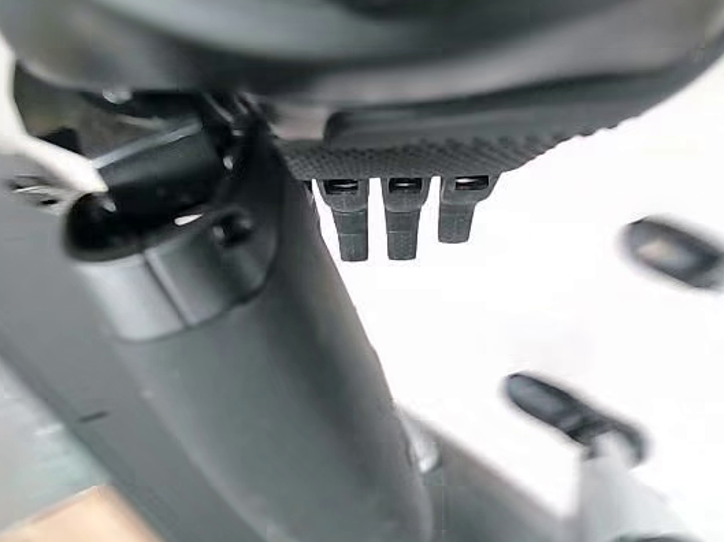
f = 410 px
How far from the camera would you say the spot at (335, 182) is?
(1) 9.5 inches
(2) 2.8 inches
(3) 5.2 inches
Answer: 3
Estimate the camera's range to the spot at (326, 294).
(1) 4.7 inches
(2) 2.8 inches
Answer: 2
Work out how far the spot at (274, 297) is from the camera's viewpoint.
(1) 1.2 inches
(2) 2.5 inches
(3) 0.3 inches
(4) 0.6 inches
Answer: 2
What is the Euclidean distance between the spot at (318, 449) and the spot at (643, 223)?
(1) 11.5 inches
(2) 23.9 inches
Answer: 2
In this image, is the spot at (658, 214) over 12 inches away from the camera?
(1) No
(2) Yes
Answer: 2
